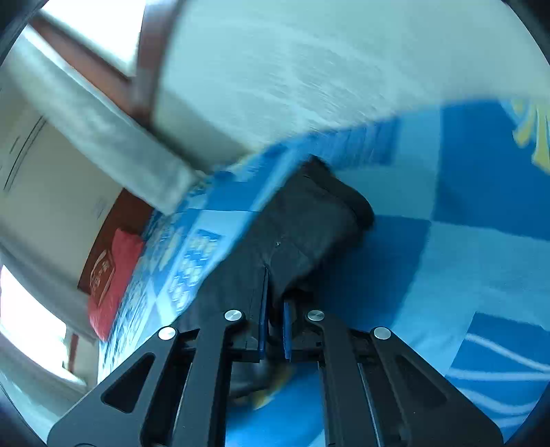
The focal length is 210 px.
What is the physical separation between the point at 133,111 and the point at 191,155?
0.25 metres

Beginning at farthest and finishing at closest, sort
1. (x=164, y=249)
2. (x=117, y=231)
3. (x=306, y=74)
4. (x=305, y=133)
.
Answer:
(x=117, y=231), (x=164, y=249), (x=305, y=133), (x=306, y=74)

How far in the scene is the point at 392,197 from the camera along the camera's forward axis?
123mm

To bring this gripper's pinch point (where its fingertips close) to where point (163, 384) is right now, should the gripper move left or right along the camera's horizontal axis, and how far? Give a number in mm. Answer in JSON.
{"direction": "left", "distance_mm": 34}

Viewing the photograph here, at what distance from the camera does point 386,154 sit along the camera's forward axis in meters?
0.14

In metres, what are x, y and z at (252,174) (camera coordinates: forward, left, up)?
(0.325, 0.037, 0.076)

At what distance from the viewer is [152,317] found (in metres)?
0.36

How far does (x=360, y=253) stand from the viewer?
0.12 m

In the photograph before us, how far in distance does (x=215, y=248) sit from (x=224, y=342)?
232 millimetres

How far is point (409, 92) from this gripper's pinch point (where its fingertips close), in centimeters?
19.3

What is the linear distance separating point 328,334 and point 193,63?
36.7cm

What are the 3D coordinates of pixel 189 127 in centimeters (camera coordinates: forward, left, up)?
(40.2, 18.8, 21.0)

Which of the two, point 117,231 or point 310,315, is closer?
point 310,315

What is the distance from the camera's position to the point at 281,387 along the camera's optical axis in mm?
104

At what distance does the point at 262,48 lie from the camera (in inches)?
7.17

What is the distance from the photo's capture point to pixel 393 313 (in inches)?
3.39

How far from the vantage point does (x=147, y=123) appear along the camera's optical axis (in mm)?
451

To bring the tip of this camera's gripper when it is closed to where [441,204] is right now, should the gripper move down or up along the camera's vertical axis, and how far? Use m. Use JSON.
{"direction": "up", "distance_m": 0.047}

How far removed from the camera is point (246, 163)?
373 mm

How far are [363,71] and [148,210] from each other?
67.13 inches

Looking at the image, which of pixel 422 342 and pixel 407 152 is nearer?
pixel 422 342

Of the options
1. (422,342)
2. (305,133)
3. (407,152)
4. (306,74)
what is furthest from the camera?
(305,133)

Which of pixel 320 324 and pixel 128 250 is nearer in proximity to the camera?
pixel 320 324

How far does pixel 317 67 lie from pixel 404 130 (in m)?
0.11

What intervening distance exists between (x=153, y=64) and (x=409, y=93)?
1.380ft

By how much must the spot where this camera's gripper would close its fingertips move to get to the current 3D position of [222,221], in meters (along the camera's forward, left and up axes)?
(0.184, 0.080, 0.039)

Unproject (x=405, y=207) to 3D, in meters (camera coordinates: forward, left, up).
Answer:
(0.112, -0.080, 0.009)
